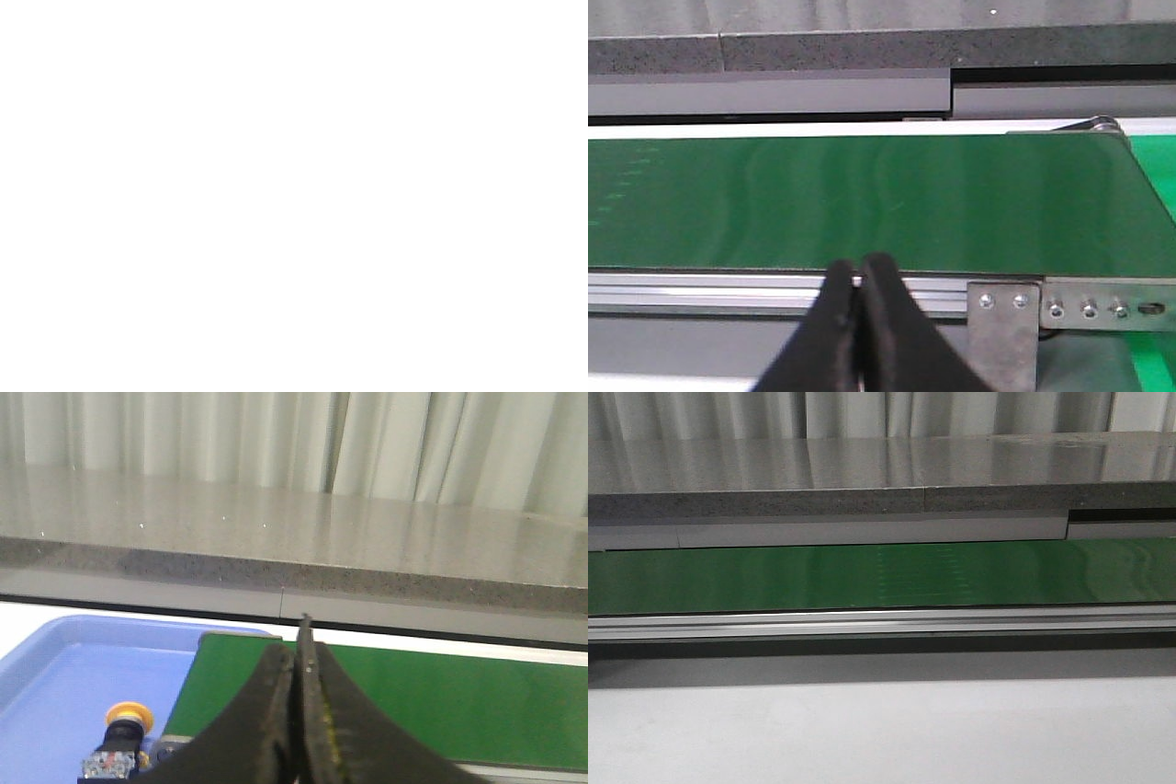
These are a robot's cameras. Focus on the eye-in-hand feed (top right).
### Fingertips to the metal end bracket at (1097, 309): how far, in inches? Roughly is fine. Spell it out.
Eight inches

